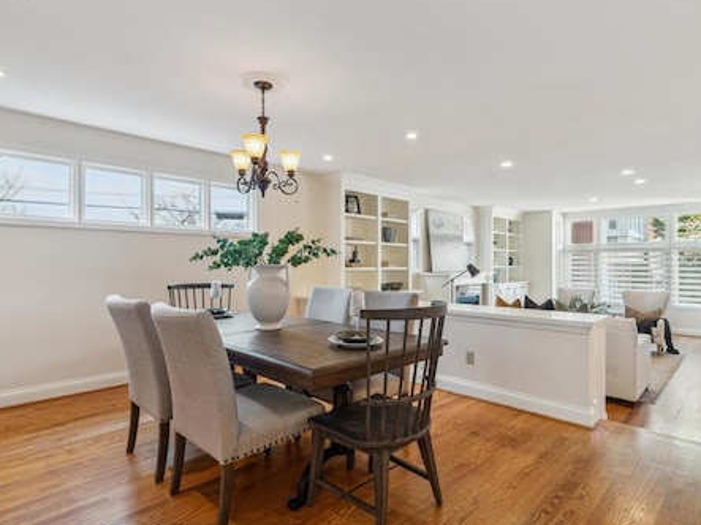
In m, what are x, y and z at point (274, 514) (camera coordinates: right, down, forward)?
(-0.36, 1.21, 1.99)

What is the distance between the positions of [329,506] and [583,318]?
227cm

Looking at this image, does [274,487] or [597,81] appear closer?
[274,487]

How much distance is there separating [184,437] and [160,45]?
6.91ft

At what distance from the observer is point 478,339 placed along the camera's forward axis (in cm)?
357

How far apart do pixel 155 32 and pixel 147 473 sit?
95.6 inches

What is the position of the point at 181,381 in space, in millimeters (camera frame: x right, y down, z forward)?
(-792, 560, 1955)

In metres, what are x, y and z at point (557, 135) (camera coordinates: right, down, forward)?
(1.93, -1.18, 3.84)

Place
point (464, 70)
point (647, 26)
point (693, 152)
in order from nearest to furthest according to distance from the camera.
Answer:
point (647, 26) → point (464, 70) → point (693, 152)

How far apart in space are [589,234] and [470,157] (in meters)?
5.83

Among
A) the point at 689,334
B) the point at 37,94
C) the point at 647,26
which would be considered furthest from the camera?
the point at 689,334

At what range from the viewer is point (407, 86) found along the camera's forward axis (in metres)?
2.81

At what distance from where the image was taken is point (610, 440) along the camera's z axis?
2779 mm

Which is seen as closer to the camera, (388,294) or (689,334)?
(388,294)

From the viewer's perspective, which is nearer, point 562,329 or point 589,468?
point 589,468

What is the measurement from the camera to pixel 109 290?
3.92 meters

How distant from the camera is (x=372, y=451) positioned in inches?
70.1

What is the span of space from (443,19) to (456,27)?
10 cm

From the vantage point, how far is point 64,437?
2.86m

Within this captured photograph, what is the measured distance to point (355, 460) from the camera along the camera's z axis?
251 cm

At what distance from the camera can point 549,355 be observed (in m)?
3.15

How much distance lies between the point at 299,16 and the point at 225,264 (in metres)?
1.45

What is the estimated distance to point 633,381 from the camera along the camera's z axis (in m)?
3.75
